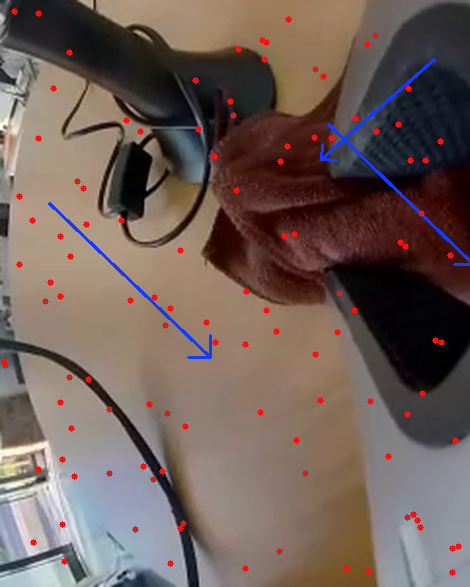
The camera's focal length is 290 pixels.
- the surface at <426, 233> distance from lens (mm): 94
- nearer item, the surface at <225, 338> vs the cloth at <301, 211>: cloth at <301, 211>
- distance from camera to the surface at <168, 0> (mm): 192
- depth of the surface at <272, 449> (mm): 172
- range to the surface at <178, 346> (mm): 214
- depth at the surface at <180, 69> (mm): 125
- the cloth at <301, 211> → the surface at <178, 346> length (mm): 147
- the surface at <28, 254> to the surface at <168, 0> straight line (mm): 481
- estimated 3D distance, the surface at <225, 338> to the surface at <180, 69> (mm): 160
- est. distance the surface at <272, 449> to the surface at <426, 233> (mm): 141
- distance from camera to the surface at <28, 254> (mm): 463
